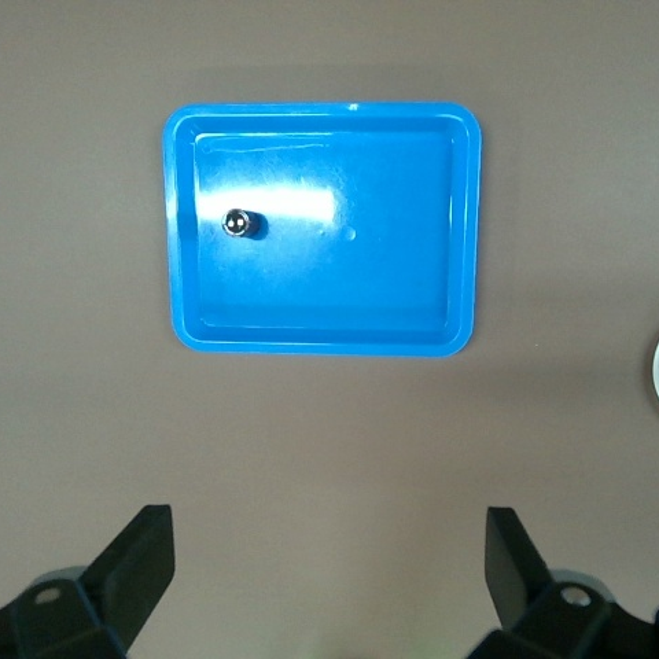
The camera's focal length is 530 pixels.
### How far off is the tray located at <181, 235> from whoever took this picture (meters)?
0.585 m.

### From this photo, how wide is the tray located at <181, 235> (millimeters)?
334 mm.

